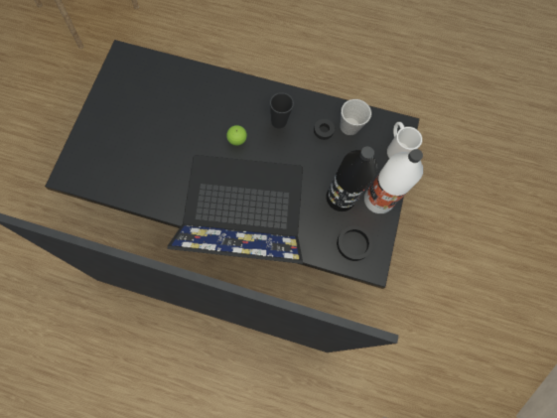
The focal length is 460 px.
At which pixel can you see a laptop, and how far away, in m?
(241, 209), 1.347 m

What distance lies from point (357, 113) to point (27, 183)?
1611mm

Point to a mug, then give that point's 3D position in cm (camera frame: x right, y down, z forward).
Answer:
(405, 138), at (38.1, -21.3, 143.4)

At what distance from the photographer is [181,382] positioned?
1919mm

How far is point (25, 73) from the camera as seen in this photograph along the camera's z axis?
232.4cm

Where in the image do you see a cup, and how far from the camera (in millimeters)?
(280, 105), 1419 millimeters

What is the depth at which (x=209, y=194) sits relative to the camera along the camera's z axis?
135.4cm

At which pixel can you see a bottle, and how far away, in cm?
(351,179), 116.0 cm

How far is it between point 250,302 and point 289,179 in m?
0.40

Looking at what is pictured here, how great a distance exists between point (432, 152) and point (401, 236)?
1.548 feet

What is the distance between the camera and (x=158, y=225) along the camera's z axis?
2.12 m

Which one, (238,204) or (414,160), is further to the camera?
(238,204)

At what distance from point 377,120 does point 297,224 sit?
0.44 metres

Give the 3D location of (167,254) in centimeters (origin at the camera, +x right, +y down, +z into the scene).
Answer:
(-50.6, 20.8, 208.4)

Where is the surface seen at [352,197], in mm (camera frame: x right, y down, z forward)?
(198, -32, 1262)

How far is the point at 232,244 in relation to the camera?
1191 millimetres

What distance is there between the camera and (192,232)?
1247 mm

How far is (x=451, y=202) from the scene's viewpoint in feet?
7.45

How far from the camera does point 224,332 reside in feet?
6.55

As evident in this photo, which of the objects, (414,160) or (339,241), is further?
(339,241)
